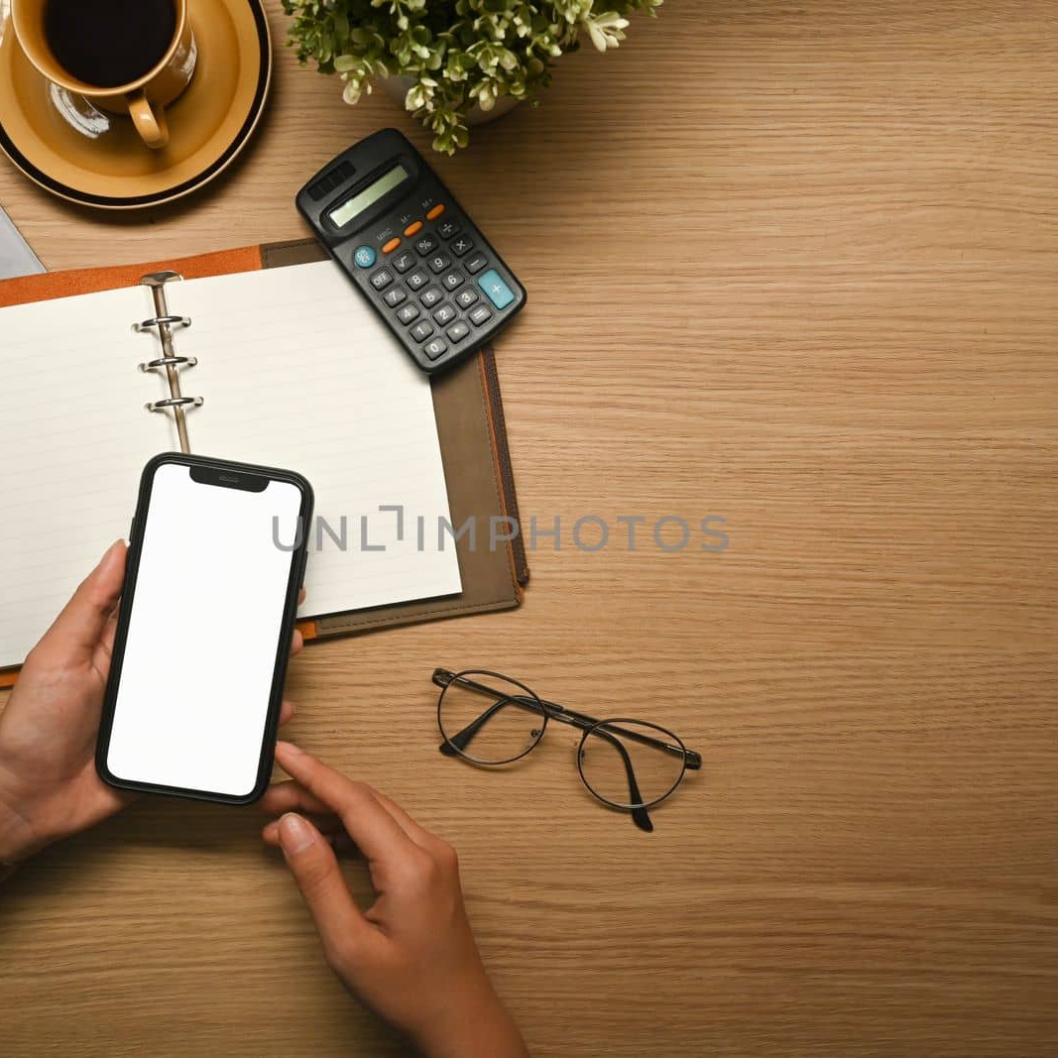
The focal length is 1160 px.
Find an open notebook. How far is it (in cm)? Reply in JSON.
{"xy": [92, 438], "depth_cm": 59.5}
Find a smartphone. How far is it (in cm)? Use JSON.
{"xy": [203, 630], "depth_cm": 57.0}
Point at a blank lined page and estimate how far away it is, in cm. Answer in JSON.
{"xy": [29, 452], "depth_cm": 59.4}
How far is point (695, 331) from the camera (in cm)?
60.2
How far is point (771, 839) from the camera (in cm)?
60.5
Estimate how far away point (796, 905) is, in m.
0.605
